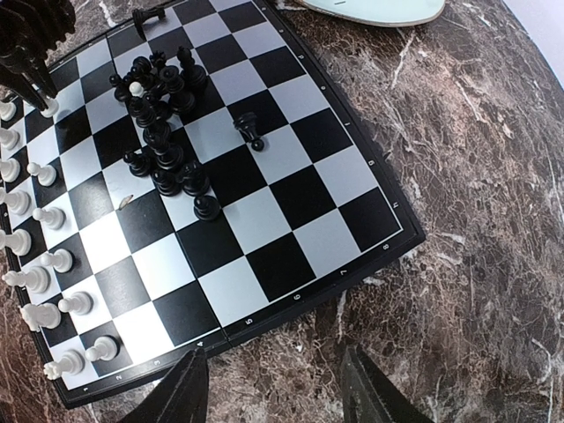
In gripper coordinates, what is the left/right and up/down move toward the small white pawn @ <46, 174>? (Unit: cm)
left 16.3 and up 3.7
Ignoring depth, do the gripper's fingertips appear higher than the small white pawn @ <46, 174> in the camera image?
no
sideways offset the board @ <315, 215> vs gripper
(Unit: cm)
right 2.5
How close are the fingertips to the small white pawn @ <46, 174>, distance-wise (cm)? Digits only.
19.7
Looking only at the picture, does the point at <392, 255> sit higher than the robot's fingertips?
yes
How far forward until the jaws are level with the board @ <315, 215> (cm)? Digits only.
10.1
